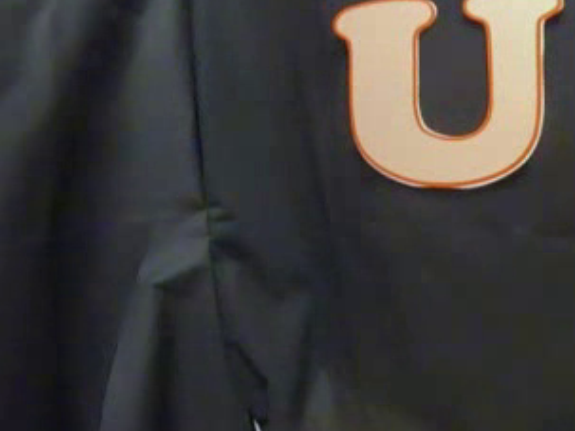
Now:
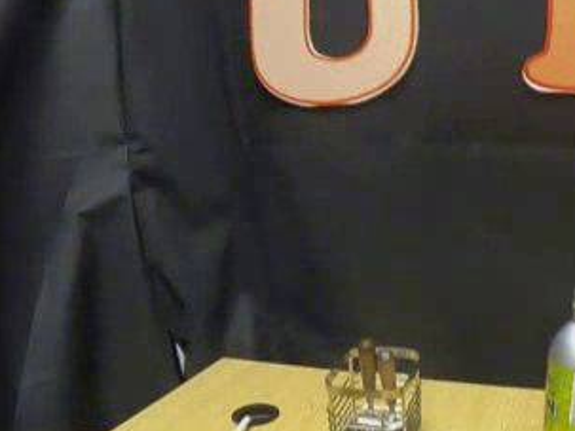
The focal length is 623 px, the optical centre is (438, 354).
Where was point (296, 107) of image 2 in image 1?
[404, 186]
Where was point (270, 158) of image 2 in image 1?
[363, 235]
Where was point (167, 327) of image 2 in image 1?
[248, 408]
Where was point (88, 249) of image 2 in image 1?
[164, 325]
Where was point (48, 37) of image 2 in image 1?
[121, 85]
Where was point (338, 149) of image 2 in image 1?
[446, 233]
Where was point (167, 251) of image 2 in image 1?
[249, 328]
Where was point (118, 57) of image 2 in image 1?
[194, 112]
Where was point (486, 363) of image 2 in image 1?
out of view
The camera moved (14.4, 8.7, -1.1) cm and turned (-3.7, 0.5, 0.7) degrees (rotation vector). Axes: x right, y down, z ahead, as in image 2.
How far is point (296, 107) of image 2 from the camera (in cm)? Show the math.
Same point in image 1: (404, 186)
Lens distortion: too large to triangulate
Estimated depth ≈ 83.2 cm
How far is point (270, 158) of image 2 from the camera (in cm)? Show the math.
Same point in image 1: (363, 235)
Lens distortion: too large to triangulate
Estimated depth ≈ 88.7 cm
